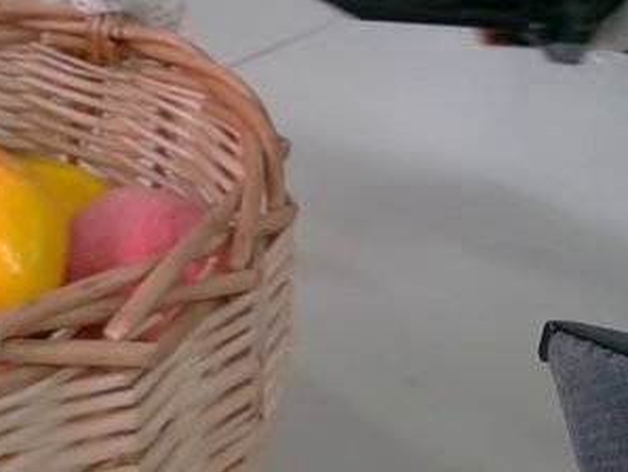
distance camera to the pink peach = 8.9 inches
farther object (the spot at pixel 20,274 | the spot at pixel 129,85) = the spot at pixel 129,85
